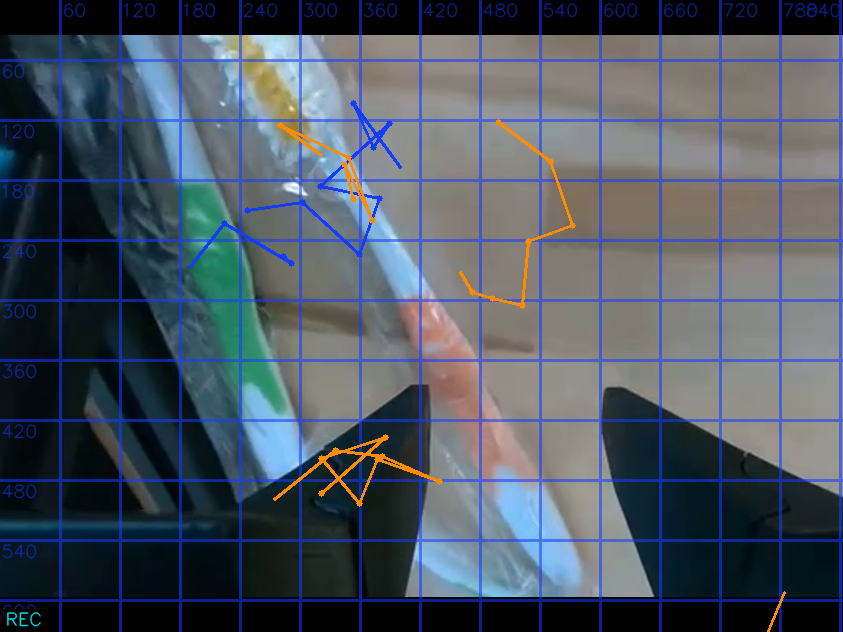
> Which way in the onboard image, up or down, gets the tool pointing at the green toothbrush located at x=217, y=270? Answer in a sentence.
Judging by the wrist camera, the tool tip reaches alignment with the green toothbrush located at x=217, y=270 by moving up.
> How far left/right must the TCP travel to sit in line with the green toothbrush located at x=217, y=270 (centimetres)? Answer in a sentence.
Lining my fingers up with the green toothbrush located at x=217, y=270 takes a sideways move of 6.1 cm left.
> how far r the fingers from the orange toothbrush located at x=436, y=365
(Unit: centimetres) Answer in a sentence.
The gap between the jaw tips and the orange toothbrush located at x=436, y=365 is about 2.0 cm.
